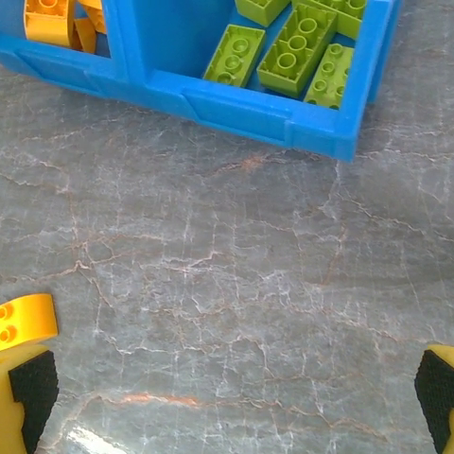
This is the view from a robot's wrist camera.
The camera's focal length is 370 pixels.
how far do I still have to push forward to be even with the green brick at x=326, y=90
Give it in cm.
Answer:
That'd be 20.6 cm.
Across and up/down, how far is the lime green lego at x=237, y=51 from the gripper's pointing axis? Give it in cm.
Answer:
The alignment correction needed for the lime green lego at x=237, y=51 in the gripper's own frame is 0.2 cm to the right and 6.8 cm up.
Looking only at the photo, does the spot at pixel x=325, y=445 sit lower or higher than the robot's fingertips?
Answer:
The spot at pixel x=325, y=445 is lower in the photo.
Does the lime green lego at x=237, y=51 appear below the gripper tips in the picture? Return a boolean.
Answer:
False.
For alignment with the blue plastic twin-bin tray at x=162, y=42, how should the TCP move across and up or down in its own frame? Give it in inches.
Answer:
Move 1.9 in to the left and 2.9 in up.
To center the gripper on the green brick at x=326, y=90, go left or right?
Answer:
My answer: right.
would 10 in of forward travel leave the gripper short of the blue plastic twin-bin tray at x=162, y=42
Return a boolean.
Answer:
false
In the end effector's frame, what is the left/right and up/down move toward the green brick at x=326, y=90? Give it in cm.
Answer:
Aligning the claw with the green brick at x=326, y=90 in the gripper's own frame takes 6.4 cm to the right and 4.4 cm up.
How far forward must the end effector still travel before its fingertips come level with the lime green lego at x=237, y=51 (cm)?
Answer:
Roughly 24.3 cm.
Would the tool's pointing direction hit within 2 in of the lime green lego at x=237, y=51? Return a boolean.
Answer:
false
